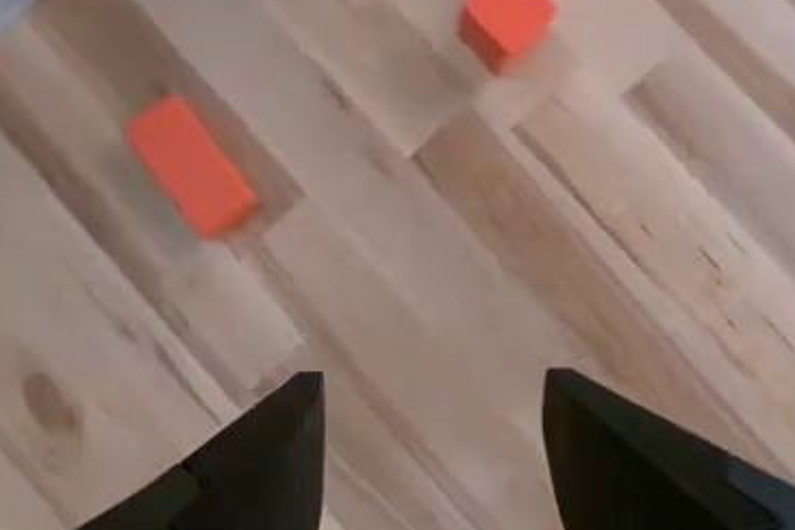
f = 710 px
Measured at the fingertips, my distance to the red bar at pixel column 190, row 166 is 23 cm.
